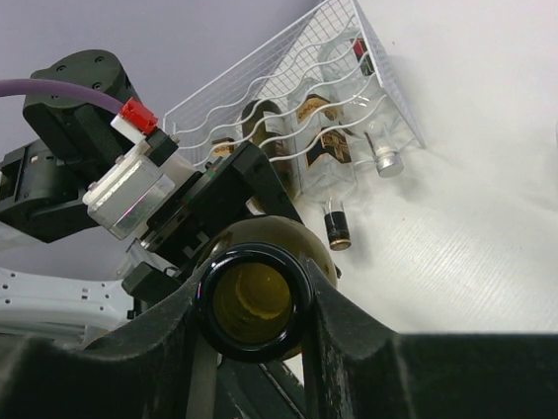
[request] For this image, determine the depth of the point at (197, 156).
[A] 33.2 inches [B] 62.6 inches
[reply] [A]
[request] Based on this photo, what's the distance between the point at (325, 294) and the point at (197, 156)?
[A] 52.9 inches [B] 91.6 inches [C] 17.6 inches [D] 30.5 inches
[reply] [D]
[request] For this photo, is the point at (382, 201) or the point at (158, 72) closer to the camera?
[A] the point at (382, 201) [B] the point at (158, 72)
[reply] [A]
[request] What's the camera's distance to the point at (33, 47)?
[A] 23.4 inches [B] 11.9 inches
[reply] [A]
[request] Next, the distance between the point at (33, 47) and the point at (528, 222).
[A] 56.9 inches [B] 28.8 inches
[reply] [B]
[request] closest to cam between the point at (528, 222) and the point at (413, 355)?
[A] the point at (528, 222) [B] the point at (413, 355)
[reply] [B]
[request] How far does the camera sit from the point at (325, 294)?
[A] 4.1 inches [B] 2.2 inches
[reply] [A]
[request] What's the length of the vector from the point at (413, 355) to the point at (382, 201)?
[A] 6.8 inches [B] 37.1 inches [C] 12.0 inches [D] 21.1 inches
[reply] [D]
